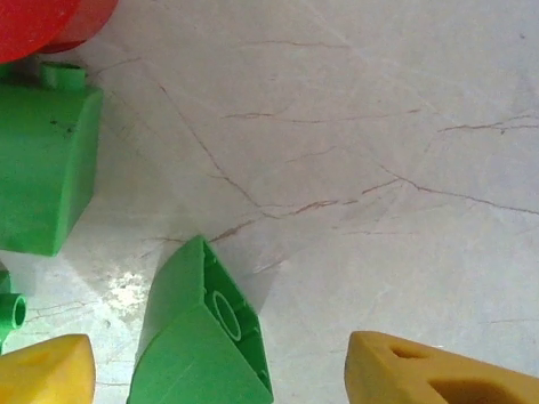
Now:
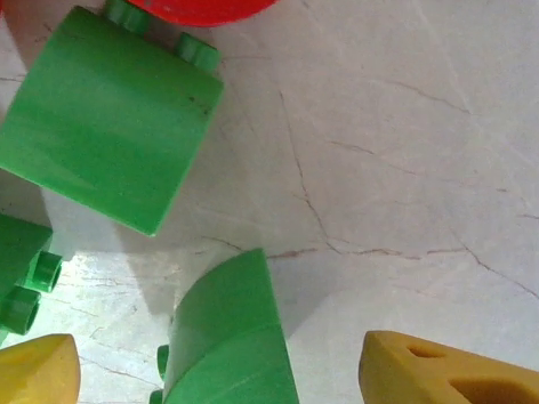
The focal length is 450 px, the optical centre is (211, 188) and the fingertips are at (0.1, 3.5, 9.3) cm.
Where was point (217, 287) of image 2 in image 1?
[164, 283]
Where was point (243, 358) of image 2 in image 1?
[183, 344]
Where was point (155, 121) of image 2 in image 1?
[22, 153]
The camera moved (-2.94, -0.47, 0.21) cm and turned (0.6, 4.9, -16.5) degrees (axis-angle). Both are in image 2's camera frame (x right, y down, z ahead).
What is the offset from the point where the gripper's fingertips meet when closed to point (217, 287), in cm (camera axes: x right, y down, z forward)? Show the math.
In image 1: (164, 283)
Lens distortion: small
Corrected for the turn = (164, 283) rotated by (-0.6, -4.9, 16.5) degrees = (99, 266)
Disparity in x = 99 − 217 = -118 px
Pixels from centre = 99 − 211 = -112 px
Depth = (focal length × move right − pixels from centre × move ahead) / disparity = (450 × (-2.94) − (-112) × 0.21) / (-118) = (-1323 − (-23.52)) / (-118) = -1299.48 / (-118) = 11.0 cm
Right of the camera = (x − centre x) × depth / focal length = (217 − 211) × 11.0 / 450 = 0.1 cm
Down from the camera = (y − centre y) × depth / focal length = (287 − 188) × 11.0 / 450 = 2.4 cm
Offset = (right, down, depth) − fingertips = (0.1, 2.4, 11.0) − (0.1, 3.5, 9.3) = (0.0, -1.1, 1.7) cm
Is that point where the fingertips would close? no
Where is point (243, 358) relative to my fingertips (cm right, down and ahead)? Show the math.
In image 1: (183, 344)
Lens distortion: small
Corrected for the turn = (183, 344) rotated by (-0.6, -4.9, 16.5) degrees = (100, 331)
Disparity in x = 100 − 243 = -143 px
Pixels from centre = 100 − 211 = -111 px
Depth = (focal length × move right − pixels from centre × move ahead) / disparity = (450 × (-2.94) − (-111) × 0.21) / (-143) = (-1323 − (-23.31)) / (-143) = -1299.69 / (-143) = 9.1 cm
Right of the camera = (x − centre x) × depth / focal length = (243 − 211) × 9.1 / 450 = 0.6 cm
Down from the camera = (y − centre y) × depth / focal length = (358 − 188) × 9.1 / 450 = 3.4 cm
Offset = (right, down, depth) − fingertips = (0.6, 3.4, 9.1) − (0.1, 3.5, 9.3) = (0.5, -0.1, -0.2) cm
Is that point where the fingertips would close? yes
